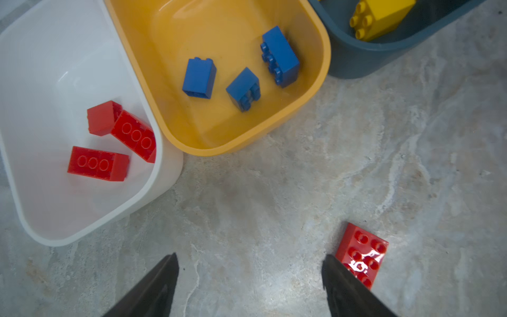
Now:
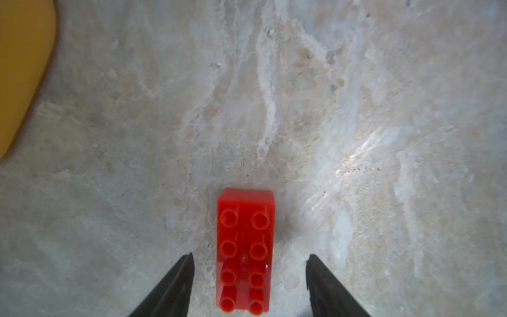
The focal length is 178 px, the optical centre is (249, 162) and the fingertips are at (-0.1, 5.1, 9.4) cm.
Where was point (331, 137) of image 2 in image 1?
[421, 221]
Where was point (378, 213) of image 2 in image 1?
[441, 280]
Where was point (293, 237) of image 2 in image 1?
[381, 271]
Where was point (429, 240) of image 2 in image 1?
[471, 314]
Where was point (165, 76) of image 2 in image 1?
[338, 151]
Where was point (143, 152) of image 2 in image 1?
[308, 181]
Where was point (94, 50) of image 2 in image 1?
[306, 124]
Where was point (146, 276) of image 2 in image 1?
[274, 254]
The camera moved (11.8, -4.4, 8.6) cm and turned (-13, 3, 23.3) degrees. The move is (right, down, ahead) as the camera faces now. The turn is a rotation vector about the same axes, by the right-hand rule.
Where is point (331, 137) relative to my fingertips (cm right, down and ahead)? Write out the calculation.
In image 1: (421, 221)
Lens distortion: small
Corrected for the turn = (421, 221) rotated by (13, -3, -23.3) degrees = (404, 112)
Shift in x = 404 - 331 = 73 px
Pixels from centre = 404 - 249 = 155 px
Depth = (focal length × move right - pixels from centre × move ahead) / shift = (178 × 11.8 - 155 × 8.6) / 73 = (2100.4 - 1333) / 73 = 767.4 / 73 = 10.5 cm
Right of the camera = (x - centre x) × depth / focal length = (331 - 249) × 10.5 / 178 = 4.8 cm
Down from the camera = (y - centre y) × depth / focal length = (137 - 162) × 10.5 / 178 = -1.5 cm
From the fingertips = (right, down, depth) - fingertips = (4.8, -1.5, 10.5) - (-0.1, 5.1, 9.4) = (4.9, -6.6, 1.1) cm
Would closing now pinch that exact spot? no
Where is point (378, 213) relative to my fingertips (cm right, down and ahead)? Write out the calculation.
In image 1: (441, 280)
Lens distortion: small, but non-square pixels can throw off triangulation
Depth by eye ≈ 10.9 cm
Right of the camera ≈ 7.9 cm
Down from the camera ≈ 2.9 cm
From the fingertips = (right, down, depth) - fingertips = (7.9, 2.9, 10.9) - (-0.1, 5.1, 9.4) = (8.0, -2.2, 1.5) cm
Would closing now pinch that exact spot? no
